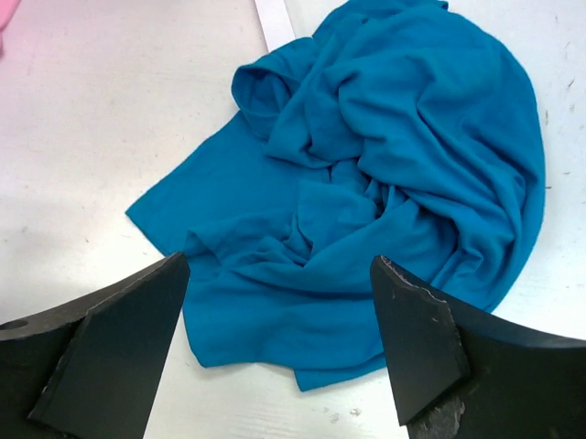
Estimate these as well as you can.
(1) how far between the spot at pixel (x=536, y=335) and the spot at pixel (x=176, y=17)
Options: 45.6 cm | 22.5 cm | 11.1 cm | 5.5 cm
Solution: 45.6 cm
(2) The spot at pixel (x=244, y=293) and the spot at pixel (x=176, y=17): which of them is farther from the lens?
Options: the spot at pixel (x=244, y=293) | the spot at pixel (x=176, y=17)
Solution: the spot at pixel (x=176, y=17)
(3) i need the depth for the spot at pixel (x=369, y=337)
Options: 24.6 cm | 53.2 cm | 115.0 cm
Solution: 24.6 cm
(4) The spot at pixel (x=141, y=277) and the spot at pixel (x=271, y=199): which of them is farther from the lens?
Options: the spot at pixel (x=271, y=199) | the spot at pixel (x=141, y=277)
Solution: the spot at pixel (x=271, y=199)
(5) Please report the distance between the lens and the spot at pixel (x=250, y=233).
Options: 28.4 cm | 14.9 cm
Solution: 28.4 cm
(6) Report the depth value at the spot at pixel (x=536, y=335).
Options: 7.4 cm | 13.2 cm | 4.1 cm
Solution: 7.4 cm
